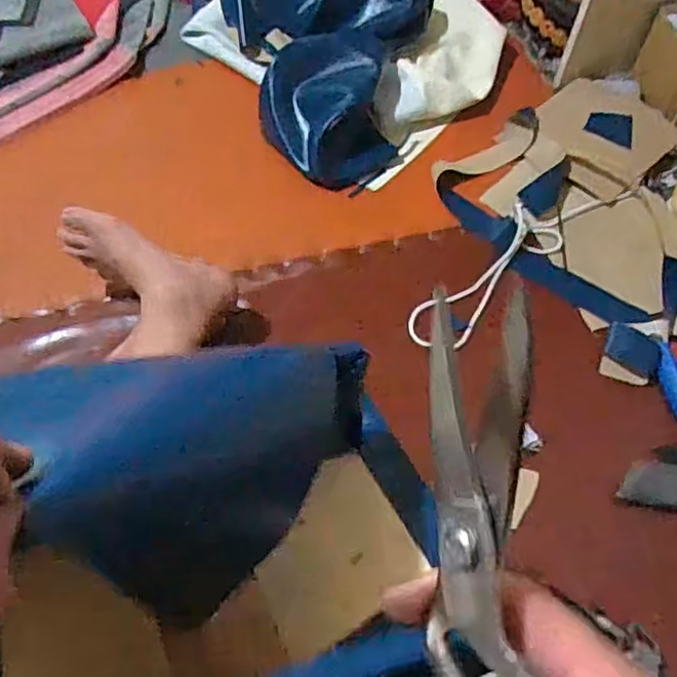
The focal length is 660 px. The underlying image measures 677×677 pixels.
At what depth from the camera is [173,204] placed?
100.0cm

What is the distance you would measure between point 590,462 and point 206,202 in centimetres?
65.0

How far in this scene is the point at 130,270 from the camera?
0.77 m

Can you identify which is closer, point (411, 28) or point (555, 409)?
point (555, 409)

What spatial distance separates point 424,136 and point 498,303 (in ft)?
1.12

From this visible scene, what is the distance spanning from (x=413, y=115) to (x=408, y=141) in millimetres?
40

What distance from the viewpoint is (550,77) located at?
114.3 cm

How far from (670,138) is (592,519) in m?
0.63

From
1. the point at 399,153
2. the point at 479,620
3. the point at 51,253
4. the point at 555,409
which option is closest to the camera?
the point at 479,620

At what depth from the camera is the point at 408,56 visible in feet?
3.61

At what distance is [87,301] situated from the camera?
0.89m

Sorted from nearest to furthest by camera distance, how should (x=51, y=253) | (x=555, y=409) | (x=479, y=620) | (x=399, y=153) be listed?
(x=479, y=620) < (x=555, y=409) < (x=51, y=253) < (x=399, y=153)

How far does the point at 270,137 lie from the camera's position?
1.03m

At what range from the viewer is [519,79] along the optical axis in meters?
1.11

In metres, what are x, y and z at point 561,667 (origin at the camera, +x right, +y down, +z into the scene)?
(0.068, 0.100, 0.199)

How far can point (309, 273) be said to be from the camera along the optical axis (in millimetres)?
926

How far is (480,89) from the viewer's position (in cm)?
108.2

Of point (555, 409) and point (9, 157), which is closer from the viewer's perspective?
point (555, 409)

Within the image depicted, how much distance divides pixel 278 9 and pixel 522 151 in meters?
0.48

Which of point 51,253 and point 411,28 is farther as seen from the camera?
point 411,28

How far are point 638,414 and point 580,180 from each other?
0.38 metres

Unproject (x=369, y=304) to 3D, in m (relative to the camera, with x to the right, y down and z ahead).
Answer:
(0.042, -0.047, 0.888)

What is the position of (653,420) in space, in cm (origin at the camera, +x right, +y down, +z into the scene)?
(39.2, 10.1, 82.1)
